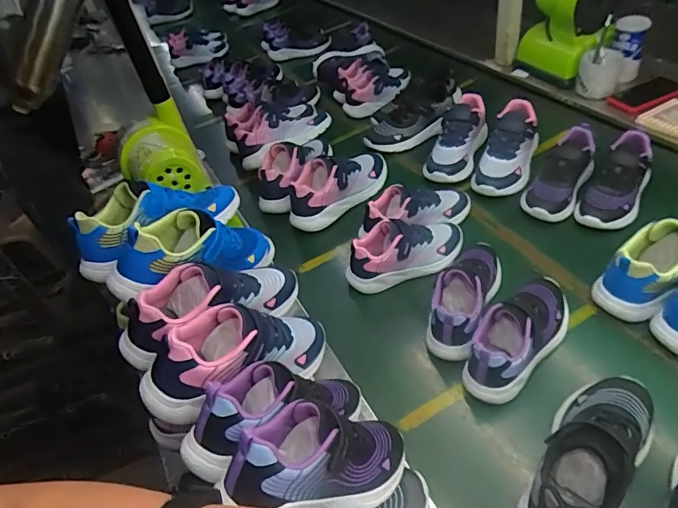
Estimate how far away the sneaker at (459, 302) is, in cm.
70.6
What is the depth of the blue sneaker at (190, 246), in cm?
69.6
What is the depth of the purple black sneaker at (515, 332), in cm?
64.5
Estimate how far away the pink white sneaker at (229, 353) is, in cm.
56.2
